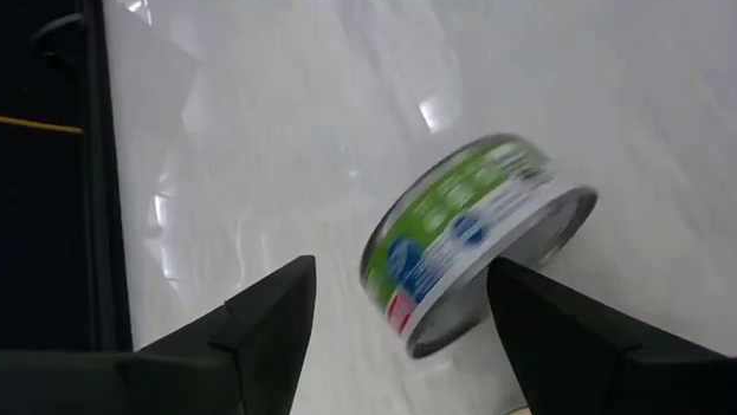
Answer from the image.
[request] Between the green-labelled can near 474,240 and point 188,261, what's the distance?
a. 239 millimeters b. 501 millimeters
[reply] a
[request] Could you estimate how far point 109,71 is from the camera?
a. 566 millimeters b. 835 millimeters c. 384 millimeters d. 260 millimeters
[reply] c
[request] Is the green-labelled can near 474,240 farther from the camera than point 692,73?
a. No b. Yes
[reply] a
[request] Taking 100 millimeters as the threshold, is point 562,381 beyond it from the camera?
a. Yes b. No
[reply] b
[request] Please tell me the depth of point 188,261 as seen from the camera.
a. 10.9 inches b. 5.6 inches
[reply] a
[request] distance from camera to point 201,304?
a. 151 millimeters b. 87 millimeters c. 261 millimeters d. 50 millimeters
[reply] c
